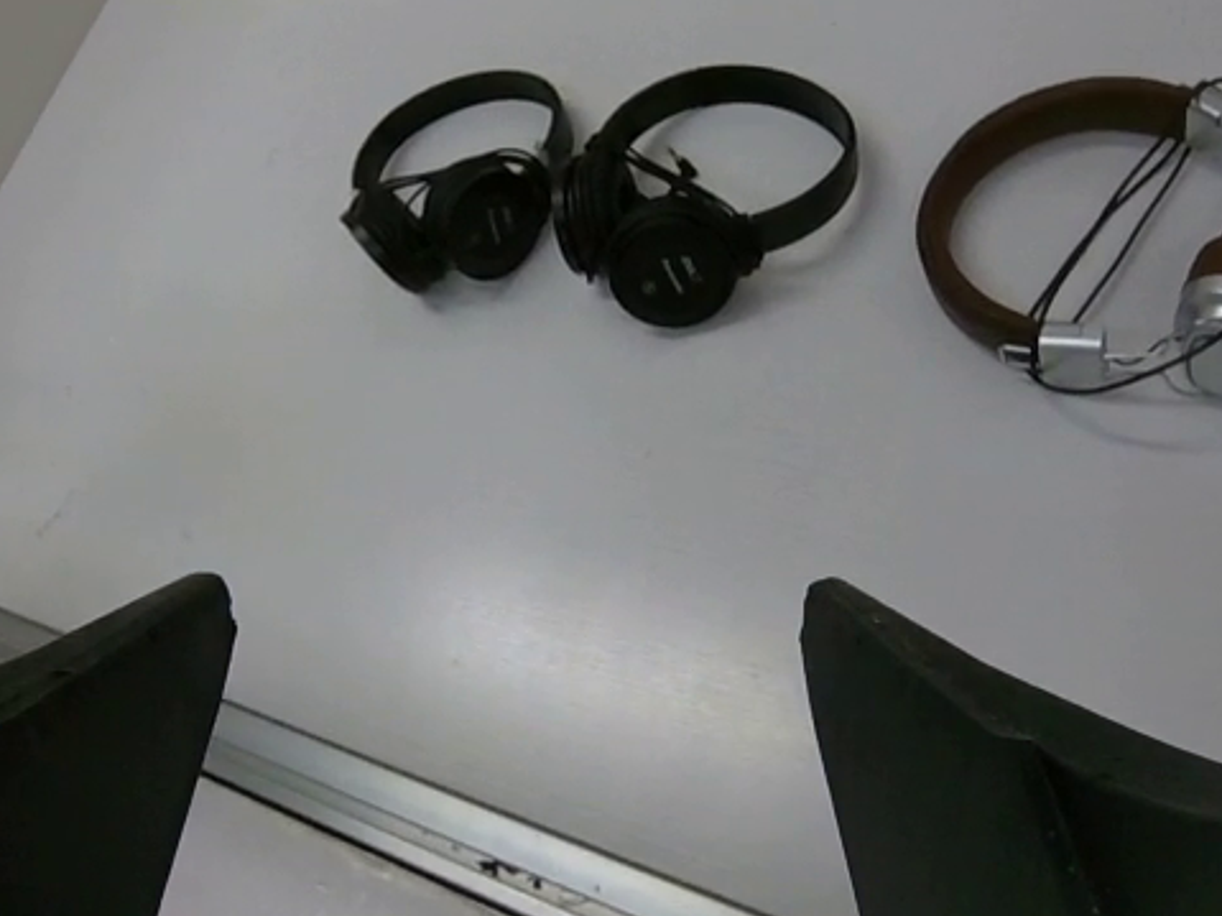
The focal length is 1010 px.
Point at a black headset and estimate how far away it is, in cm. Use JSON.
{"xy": [672, 251], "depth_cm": 51.4}
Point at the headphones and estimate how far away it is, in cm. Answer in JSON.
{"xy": [480, 220], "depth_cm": 57.8}
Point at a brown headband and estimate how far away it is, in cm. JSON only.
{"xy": [1144, 105], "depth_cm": 47.4}
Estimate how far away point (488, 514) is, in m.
0.556
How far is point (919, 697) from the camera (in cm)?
10.1
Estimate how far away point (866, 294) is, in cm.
52.0
